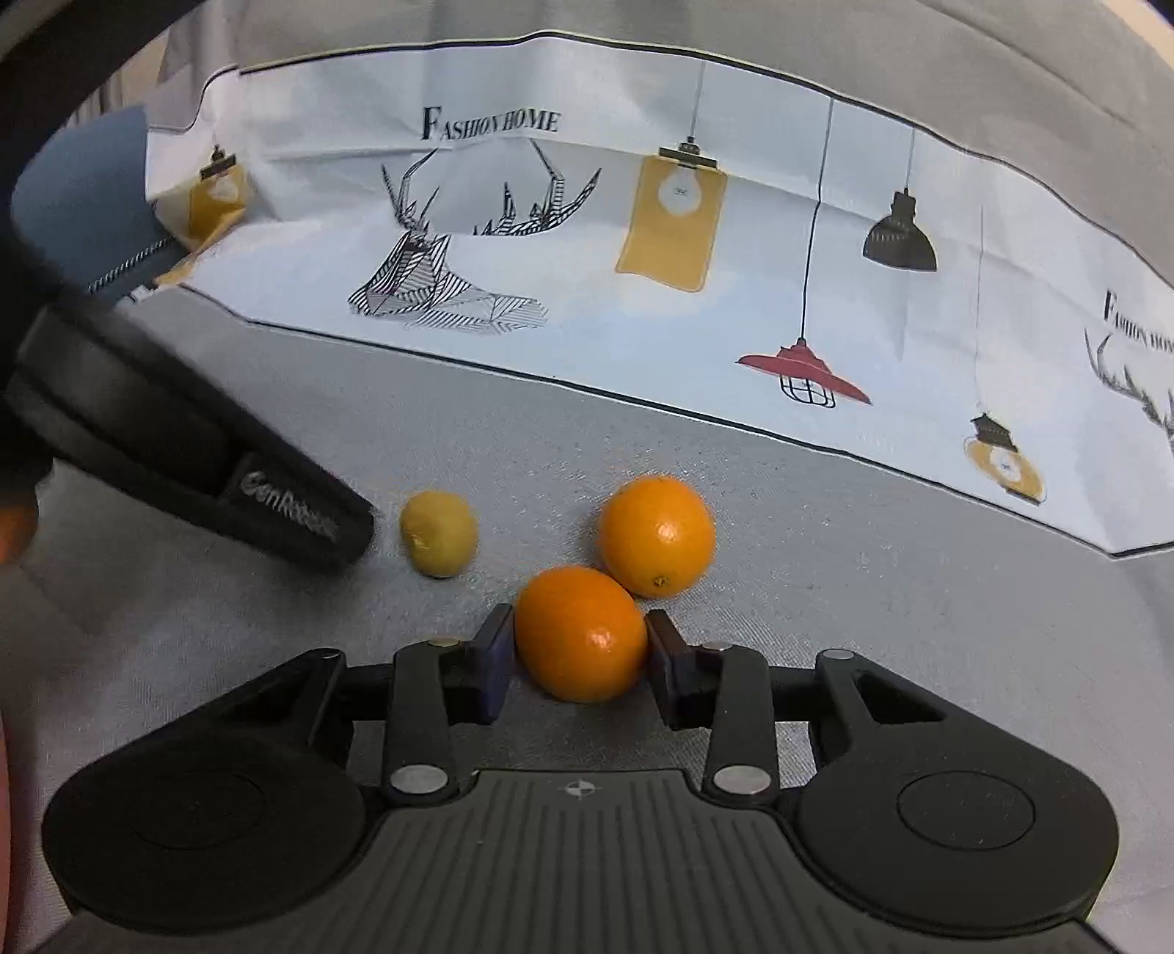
> Depth estimate for the green fruit, please.
6.6 inches
> Could you tell me the width of the green fruit?
1.0 inches
